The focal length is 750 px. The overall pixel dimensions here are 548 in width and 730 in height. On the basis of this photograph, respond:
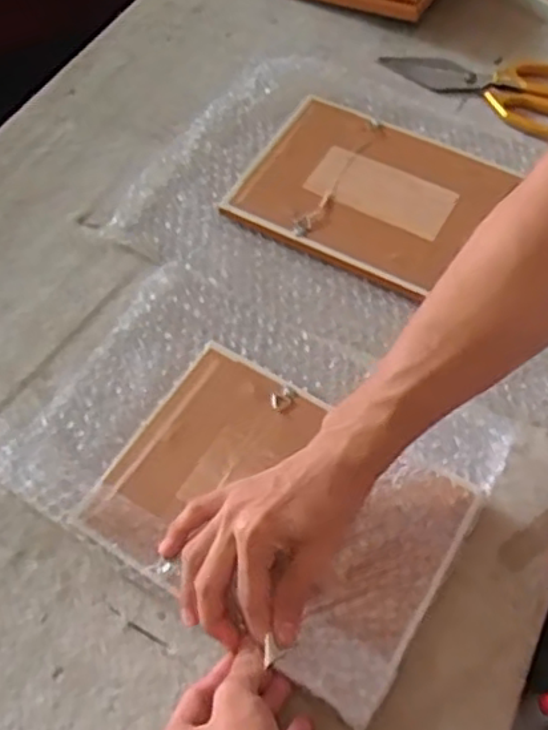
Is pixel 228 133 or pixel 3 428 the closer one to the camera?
pixel 3 428

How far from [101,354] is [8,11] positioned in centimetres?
84.5

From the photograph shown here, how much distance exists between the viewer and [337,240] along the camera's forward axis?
63.1 cm

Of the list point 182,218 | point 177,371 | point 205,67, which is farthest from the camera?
point 205,67

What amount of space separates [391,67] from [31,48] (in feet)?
2.519

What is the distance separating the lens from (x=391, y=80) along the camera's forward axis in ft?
2.473

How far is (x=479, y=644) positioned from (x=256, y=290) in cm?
31.4

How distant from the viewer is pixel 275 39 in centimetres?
78.8

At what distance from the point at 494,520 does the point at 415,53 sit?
516 millimetres

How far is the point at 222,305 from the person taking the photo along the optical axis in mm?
615

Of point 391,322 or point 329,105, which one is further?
point 329,105

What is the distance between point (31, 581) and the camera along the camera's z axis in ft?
1.675

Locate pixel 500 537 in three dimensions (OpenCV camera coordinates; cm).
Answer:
(15.6, 11.9, 51.7)

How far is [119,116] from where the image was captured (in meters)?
0.732

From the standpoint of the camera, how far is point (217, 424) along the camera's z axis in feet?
1.798

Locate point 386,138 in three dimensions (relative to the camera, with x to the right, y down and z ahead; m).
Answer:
(0.106, -0.214, 0.694)

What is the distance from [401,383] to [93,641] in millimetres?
258

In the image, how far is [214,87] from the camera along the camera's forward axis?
0.756 metres

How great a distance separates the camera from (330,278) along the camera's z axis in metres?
0.625

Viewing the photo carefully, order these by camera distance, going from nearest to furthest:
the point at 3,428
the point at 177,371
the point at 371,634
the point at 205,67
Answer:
the point at 371,634 < the point at 3,428 < the point at 177,371 < the point at 205,67

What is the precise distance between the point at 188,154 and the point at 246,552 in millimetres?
409

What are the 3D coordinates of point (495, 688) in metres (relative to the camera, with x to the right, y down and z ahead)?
(0.138, 0.200, 0.471)
